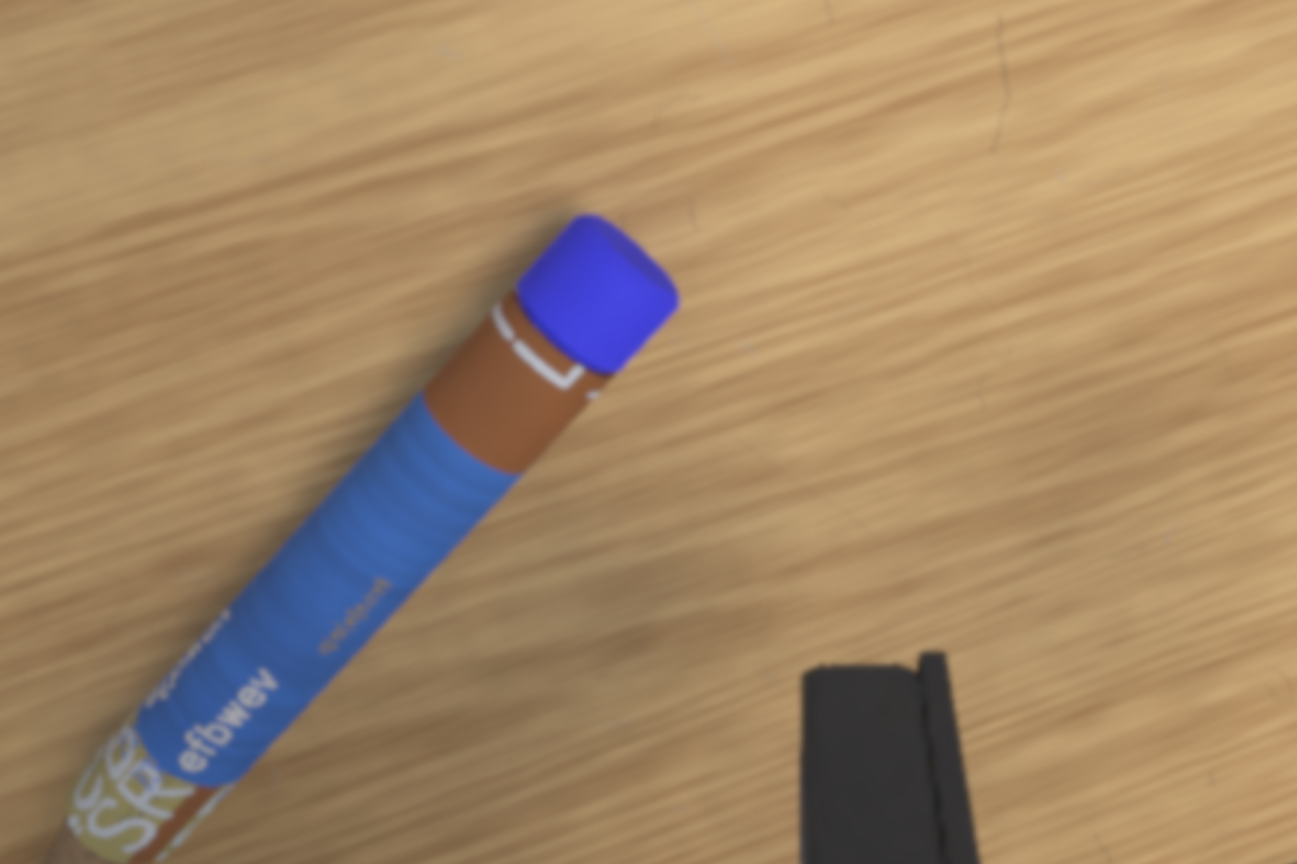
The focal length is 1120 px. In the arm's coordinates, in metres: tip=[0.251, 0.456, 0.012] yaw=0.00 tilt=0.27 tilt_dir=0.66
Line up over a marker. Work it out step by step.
Marker: at (358, 555)
Spot straight below the gripper: (1045, 455)
Gap right in the picture ≈ -0.082 m
Gap up in the picture ≈ 0.006 m (measured parallel to the ground, though from here the point appears below the landing spot)
Picture right, in the arm's axes = (cos(yaw), sin(yaw)) = (cos(0.00), sin(0.00)) = (1.000, 0.000)
Picture up, in the arm's axes = (-sin(yaw), cos(yaw)) = (0.000, 1.000)
Move = gap right × picture right + gap up × picture up = -0.082 × (1.000, 0.000) + 0.006 × (0.000, 1.000) = (-0.082, 0.006) m
New position = tip + move = (0.251, 0.456) + (-0.082, 0.006) = (0.169, 0.462) m
Distance to move = √((-0.082)² + 0.006²) = 0.082 m
Lined up before moving (within 0.02 m)? 0.082 ≥ 0.02, so no
